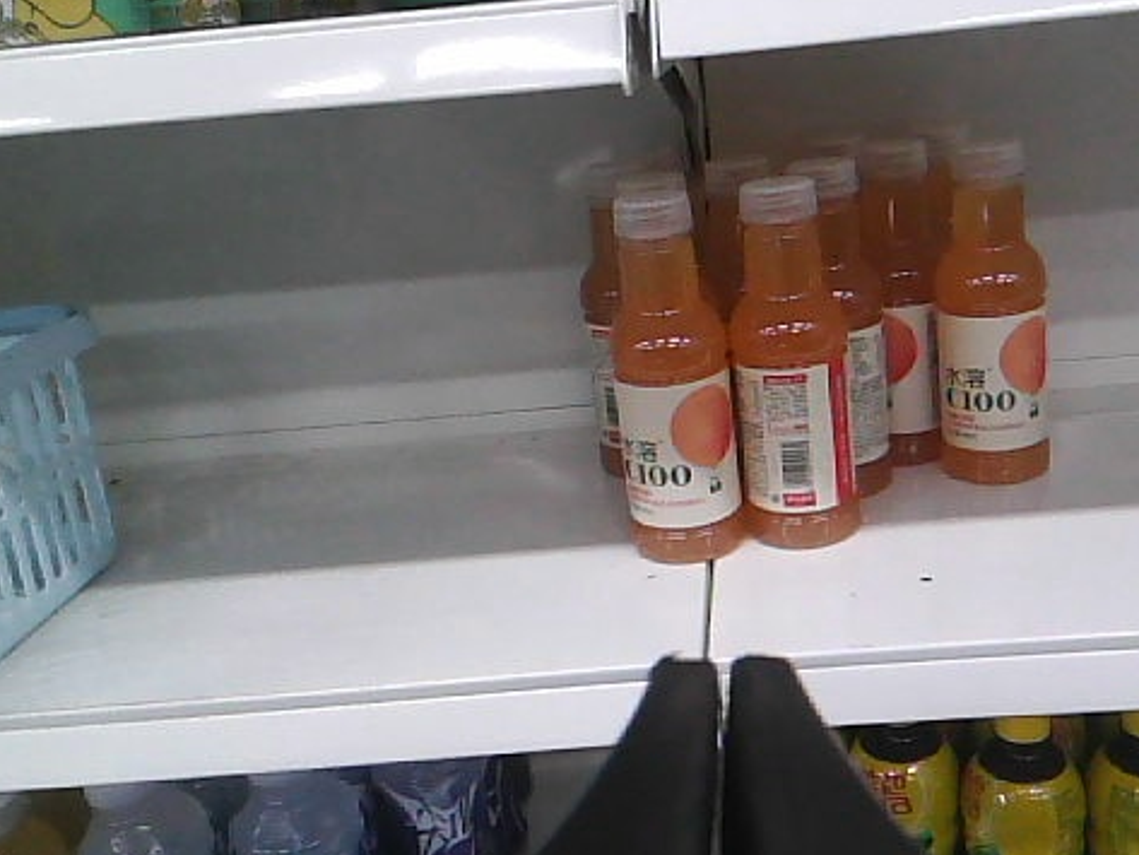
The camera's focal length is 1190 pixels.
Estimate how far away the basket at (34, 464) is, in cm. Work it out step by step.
Physical size ≈ 18.1 cm
Edge pixels: (34, 309), (34, 627)
Size in pixels = 627 − 309 = 318 px
Distance = focal length × physical size / size in pixels = 1190 × 18.1 / 318 = 67.7 cm
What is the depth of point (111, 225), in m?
0.834
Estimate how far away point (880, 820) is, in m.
0.086
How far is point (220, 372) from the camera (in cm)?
87.1
